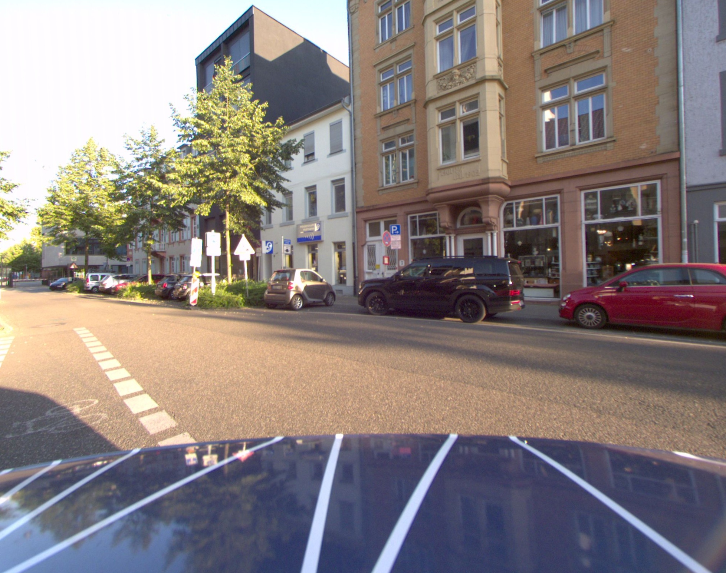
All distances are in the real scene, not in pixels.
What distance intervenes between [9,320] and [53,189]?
941 inches

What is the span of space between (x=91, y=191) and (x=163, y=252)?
29.5ft

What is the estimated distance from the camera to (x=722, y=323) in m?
6.82

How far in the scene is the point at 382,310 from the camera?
34.4 ft

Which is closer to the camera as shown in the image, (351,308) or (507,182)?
(507,182)

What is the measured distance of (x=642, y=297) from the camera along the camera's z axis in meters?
7.50

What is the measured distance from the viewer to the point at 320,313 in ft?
40.4

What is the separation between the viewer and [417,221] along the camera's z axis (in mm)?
15538

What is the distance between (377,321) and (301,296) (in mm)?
3439

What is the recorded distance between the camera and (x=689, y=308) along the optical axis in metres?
7.07

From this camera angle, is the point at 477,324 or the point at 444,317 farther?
the point at 444,317

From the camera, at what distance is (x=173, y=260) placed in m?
32.4

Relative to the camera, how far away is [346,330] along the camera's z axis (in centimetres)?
872

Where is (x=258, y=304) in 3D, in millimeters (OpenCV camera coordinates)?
(-4399, 738, 13829)

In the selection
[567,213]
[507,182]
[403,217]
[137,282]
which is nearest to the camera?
[567,213]

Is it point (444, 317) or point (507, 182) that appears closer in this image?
point (444, 317)

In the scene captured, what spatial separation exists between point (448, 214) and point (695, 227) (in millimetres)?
6901

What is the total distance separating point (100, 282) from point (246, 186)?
58.0 ft

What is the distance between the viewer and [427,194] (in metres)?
13.4

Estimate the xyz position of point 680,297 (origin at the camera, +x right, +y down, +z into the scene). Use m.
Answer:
(6.23, 0.19, 7.17)

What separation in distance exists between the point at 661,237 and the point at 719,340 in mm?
4061

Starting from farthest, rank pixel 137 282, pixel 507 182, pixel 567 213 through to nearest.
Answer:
pixel 137 282 > pixel 507 182 > pixel 567 213

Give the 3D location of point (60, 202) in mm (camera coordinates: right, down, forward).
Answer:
(-26102, -7165, 26854)
